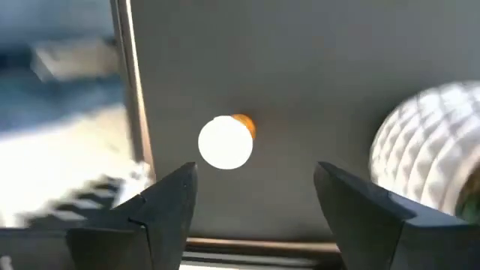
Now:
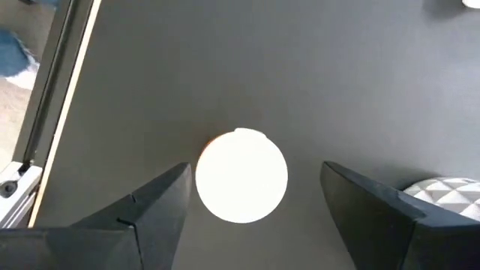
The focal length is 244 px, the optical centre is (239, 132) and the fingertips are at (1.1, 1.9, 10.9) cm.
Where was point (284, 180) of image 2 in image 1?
[249, 140]
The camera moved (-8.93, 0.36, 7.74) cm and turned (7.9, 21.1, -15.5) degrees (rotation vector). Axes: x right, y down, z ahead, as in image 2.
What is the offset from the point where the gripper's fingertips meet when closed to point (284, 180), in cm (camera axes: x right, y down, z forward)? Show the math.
In image 1: (249, 140)
Lens distortion: small
With the camera's turn undone = (249, 140) rotated by (-7.9, -21.1, 15.5) degrees = (149, 165)
Parallax in x = 149 − 284 = -135 px
Pixels from centre = 149 − 239 = -90 px
Depth = (focal length × move right − pixels from centre × move ahead) / parallax = (244 × (-8.93) − (-90) × 7.74) / (-135) = (-2178.92 − (-696.6)) / (-135) = -1482.32 / (-135) = 11.0 cm
Right of the camera = (x − centre x) × depth / focal length = (284 − 239) × 11.0 / 244 = 2.0 cm
Down from the camera = (y − centre y) × depth / focal length = (180 − 132) × 11.0 / 244 = 2.2 cm
Offset = (right, down, depth) − fingertips = (2.0, 2.2, 11.0) − (1.1, 1.9, 10.9) = (0.9, 0.3, 0.1) cm
Between the fingers? yes
